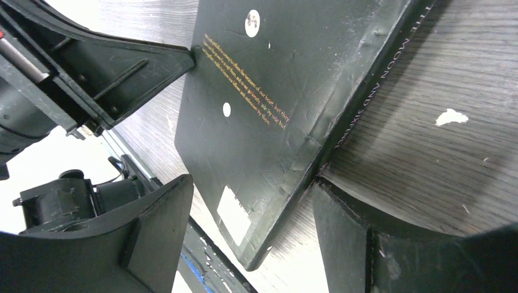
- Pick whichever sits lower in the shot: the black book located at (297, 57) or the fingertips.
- The fingertips.
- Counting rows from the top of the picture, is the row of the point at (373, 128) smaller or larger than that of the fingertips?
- Smaller.
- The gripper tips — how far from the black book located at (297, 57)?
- 2.8 inches.
